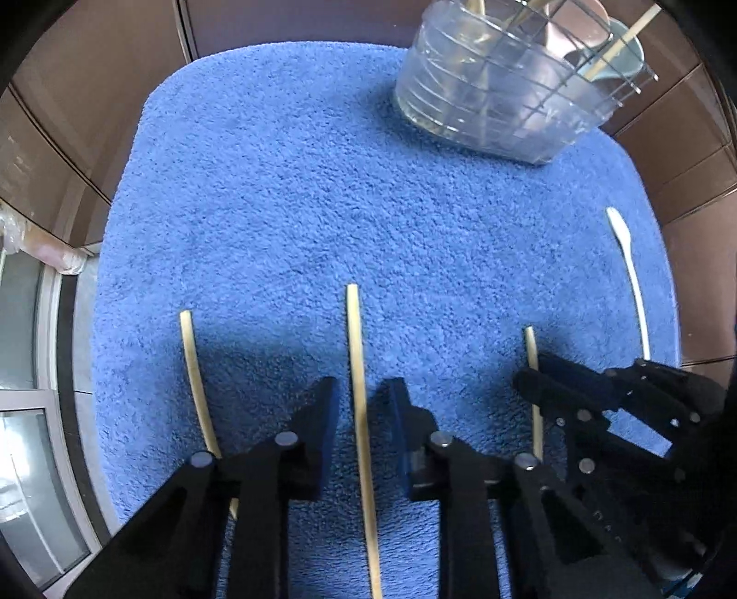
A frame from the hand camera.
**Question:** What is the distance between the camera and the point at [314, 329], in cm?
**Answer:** Estimated at 12.3 centimeters.

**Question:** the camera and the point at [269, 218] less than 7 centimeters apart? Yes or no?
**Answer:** no

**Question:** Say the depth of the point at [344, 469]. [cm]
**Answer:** Estimated at 11.6 centimeters.

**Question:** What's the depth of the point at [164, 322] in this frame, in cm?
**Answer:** Close to 11.1 centimeters.

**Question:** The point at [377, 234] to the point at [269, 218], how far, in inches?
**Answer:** Around 2.1 inches.

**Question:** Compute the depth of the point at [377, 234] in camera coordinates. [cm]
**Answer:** That's 13.5 centimeters.

